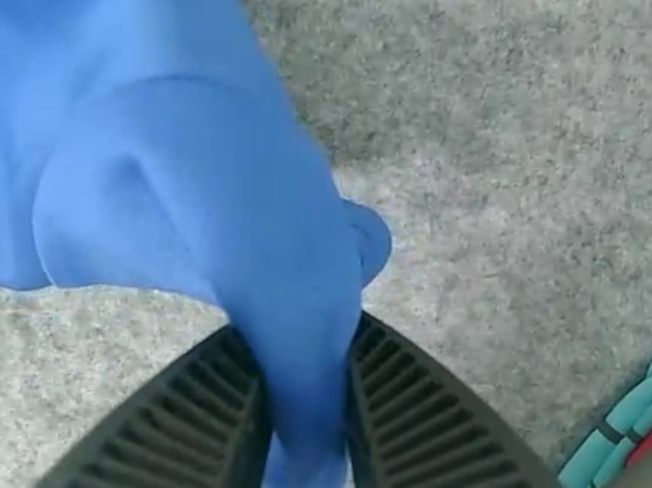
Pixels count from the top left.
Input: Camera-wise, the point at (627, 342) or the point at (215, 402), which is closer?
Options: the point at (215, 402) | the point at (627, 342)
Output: the point at (215, 402)
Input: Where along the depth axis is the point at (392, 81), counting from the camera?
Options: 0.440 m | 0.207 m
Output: 0.207 m
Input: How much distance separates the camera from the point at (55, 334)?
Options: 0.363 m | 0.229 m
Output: 0.229 m
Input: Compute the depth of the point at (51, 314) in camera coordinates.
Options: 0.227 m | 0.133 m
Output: 0.227 m
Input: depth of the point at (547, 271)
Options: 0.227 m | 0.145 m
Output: 0.227 m
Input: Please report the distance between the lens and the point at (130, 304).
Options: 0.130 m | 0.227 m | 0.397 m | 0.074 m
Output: 0.227 m
